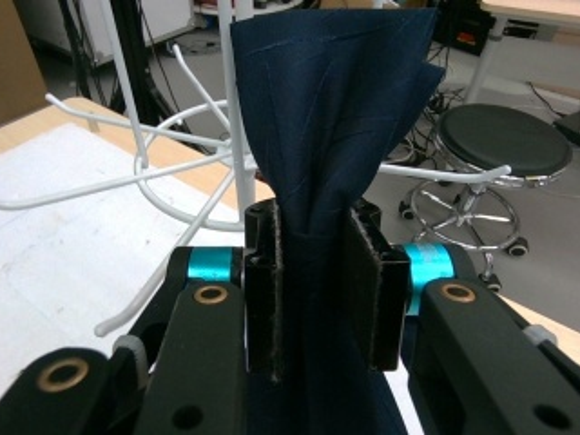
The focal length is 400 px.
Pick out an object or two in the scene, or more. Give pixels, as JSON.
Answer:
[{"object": "navy cloth", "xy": [332, 109]}, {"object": "white hooks", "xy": [158, 182]}]

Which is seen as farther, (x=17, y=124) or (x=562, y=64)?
(x=562, y=64)

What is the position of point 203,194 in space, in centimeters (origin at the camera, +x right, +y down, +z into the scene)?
(-10.2, -2.7, 45.9)

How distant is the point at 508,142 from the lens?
99.1cm

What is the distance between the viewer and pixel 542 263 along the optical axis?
129.8 cm

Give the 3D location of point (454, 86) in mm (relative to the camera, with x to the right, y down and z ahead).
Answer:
(885, -713, 2176)

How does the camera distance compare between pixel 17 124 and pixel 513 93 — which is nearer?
pixel 17 124

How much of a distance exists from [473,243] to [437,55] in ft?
5.343

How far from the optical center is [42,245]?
1.282 ft

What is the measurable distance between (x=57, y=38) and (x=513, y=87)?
2406mm

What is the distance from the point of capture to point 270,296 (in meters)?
0.076

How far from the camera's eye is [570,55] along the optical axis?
1463mm

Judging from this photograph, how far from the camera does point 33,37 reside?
196.3 cm

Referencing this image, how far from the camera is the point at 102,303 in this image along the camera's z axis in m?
0.348

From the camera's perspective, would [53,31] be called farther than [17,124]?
Yes

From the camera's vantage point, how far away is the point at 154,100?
1380 millimetres

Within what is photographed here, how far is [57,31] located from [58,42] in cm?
5.0

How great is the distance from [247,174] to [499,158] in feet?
3.034
